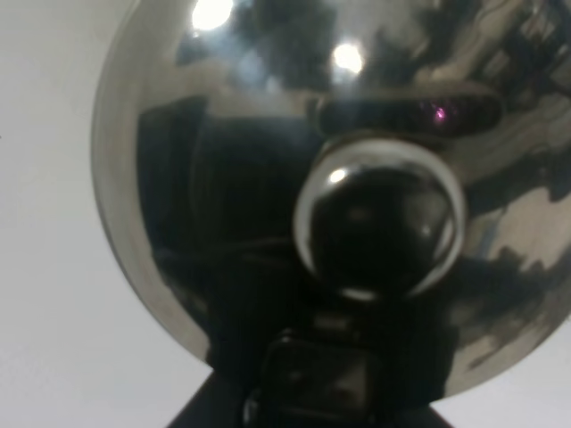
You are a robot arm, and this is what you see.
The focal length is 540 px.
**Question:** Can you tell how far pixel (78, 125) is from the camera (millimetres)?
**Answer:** Roughly 365 mm

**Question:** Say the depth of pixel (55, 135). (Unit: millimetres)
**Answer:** Roughly 367 mm

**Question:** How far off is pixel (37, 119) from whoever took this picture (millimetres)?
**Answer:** Roughly 363 mm

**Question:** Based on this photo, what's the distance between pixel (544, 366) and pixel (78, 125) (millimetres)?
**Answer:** Roughly 341 mm

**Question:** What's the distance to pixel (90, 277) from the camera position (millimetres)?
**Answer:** Roughly 388 mm

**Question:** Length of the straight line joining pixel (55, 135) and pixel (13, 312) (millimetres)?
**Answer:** Roughly 127 mm

